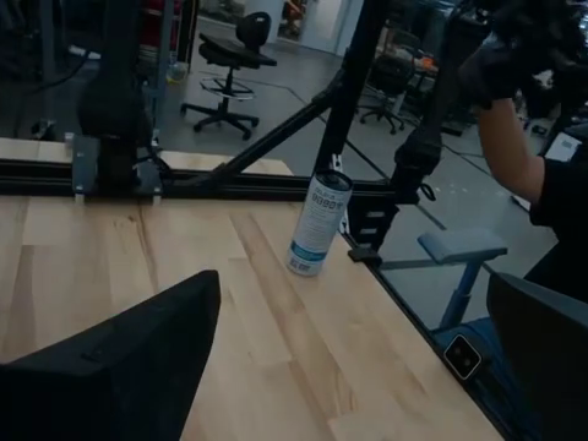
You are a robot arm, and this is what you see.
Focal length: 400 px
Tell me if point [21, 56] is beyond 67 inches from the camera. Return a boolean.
true
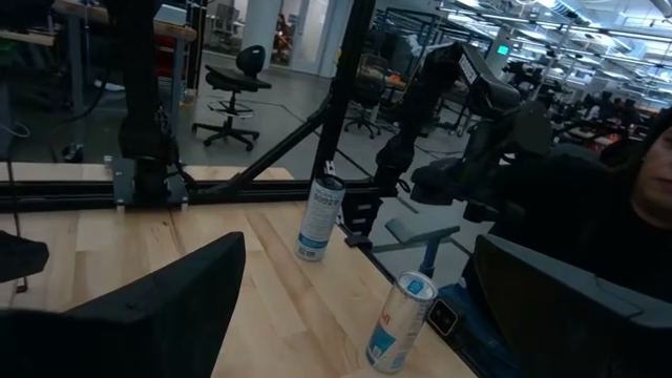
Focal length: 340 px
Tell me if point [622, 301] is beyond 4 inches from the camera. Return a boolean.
false
